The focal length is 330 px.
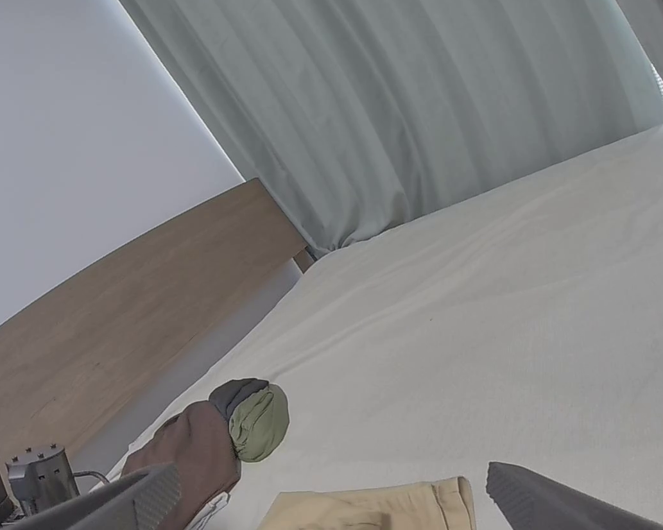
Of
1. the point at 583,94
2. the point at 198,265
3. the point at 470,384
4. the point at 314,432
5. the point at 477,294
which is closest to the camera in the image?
the point at 470,384

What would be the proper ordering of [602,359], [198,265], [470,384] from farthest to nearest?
[198,265]
[470,384]
[602,359]

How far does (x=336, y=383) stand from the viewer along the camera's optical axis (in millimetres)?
515

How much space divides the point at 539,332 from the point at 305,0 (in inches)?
48.38

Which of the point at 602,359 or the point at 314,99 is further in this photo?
the point at 314,99

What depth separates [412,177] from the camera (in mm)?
1201

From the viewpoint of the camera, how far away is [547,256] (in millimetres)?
483

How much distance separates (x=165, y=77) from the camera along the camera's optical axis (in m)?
1.365

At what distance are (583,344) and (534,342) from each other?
57 millimetres

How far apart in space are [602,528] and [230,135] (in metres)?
1.564

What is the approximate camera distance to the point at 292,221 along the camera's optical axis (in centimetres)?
148.8

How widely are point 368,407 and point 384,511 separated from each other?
0.553ft

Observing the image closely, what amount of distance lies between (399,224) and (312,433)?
979 millimetres

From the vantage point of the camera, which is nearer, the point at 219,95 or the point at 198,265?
the point at 198,265

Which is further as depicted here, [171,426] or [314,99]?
[314,99]

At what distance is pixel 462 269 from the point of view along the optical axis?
0.622 meters

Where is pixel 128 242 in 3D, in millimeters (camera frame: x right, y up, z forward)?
(-667, 87, 993)

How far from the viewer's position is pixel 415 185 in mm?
1209

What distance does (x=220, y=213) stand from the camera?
1284mm

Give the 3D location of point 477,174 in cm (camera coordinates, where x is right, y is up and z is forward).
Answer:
(49.6, 31.4, 107.2)

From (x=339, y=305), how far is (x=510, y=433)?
593 millimetres

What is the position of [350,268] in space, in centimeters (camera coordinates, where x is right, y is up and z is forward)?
(6.1, -1.1, 109.7)

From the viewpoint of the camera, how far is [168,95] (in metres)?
1.345
